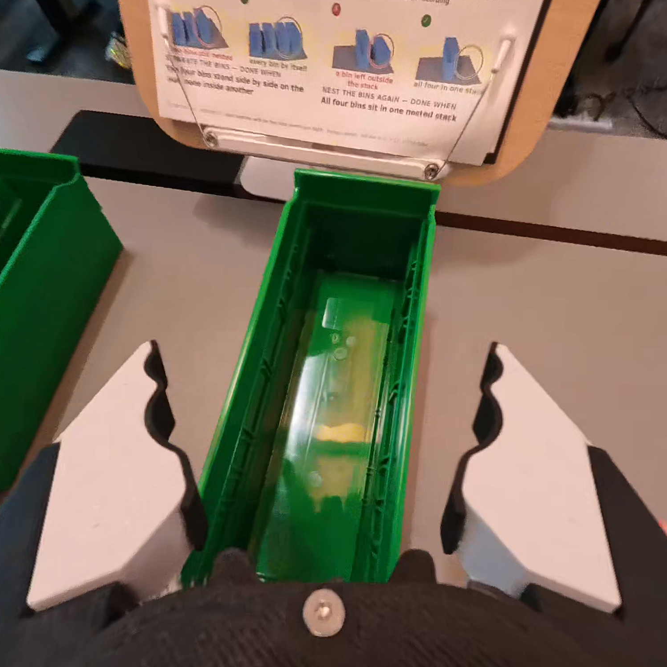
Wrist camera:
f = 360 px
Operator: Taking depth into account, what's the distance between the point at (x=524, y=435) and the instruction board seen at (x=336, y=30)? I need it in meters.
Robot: About 0.315 m.
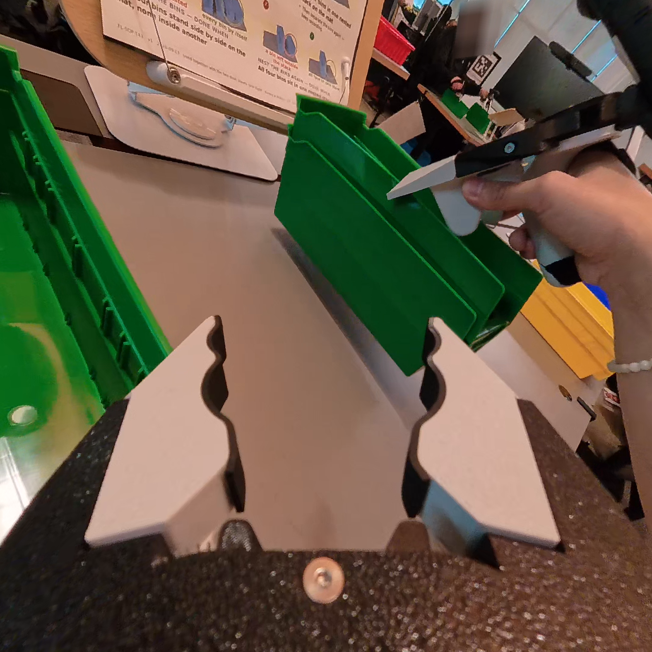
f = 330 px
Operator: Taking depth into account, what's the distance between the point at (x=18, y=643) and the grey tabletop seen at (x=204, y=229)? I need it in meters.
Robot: About 0.378 m.
